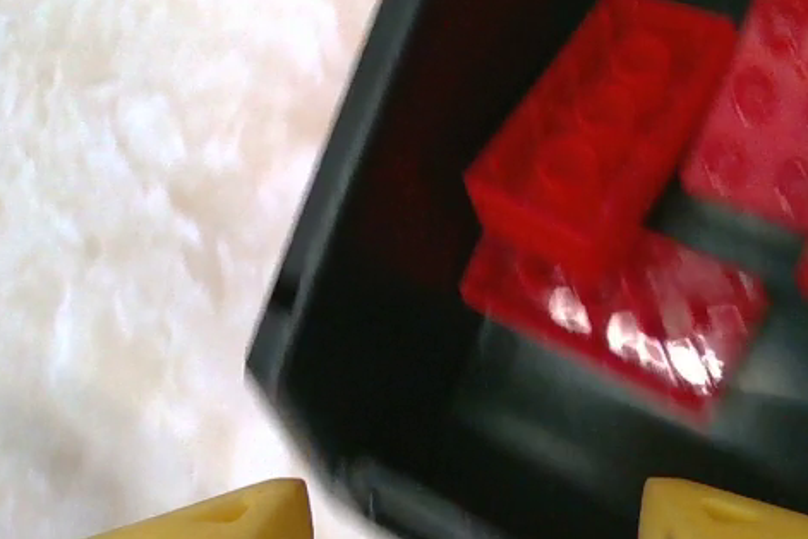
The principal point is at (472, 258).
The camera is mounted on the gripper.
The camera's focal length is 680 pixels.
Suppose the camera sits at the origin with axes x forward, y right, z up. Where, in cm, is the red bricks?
(15.1, 2.9, 2.6)
